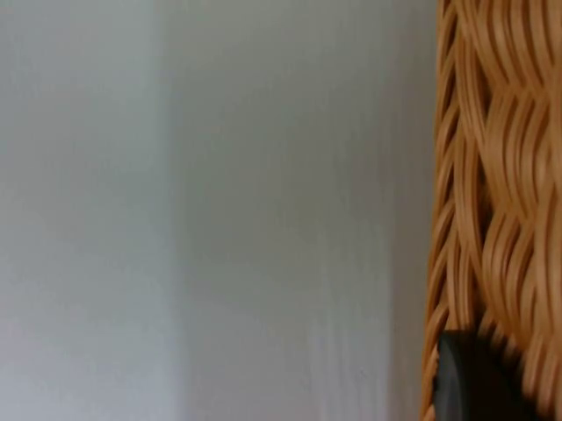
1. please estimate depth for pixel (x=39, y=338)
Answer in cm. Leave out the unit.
15.6
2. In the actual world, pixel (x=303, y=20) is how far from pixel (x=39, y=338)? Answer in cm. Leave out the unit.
12.5
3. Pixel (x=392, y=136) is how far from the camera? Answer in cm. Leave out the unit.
18.5
